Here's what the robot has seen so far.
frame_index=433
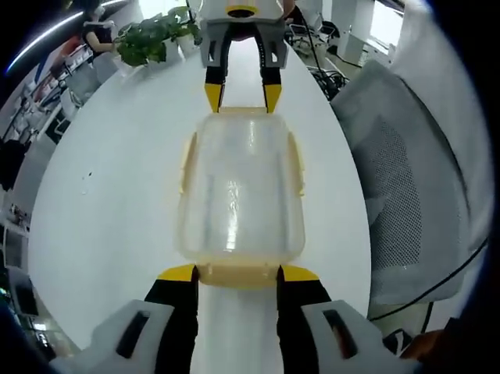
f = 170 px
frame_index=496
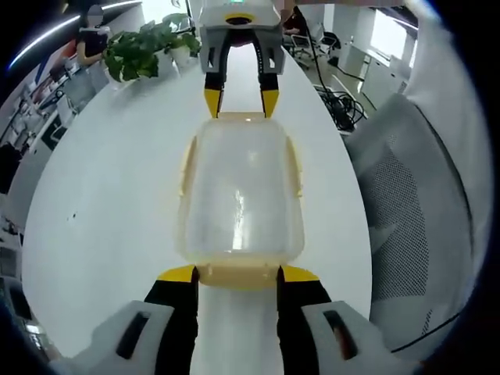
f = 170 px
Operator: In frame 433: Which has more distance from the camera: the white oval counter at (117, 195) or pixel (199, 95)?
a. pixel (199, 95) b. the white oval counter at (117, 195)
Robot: a
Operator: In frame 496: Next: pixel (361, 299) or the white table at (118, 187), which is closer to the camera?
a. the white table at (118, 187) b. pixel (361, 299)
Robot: b
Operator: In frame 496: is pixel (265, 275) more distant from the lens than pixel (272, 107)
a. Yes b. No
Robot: b
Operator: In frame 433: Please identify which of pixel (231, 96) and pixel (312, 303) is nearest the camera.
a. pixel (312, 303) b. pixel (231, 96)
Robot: a
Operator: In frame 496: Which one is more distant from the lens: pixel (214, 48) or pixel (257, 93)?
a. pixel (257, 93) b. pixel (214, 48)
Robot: a
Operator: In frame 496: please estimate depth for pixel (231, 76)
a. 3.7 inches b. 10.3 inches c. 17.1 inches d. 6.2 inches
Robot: c
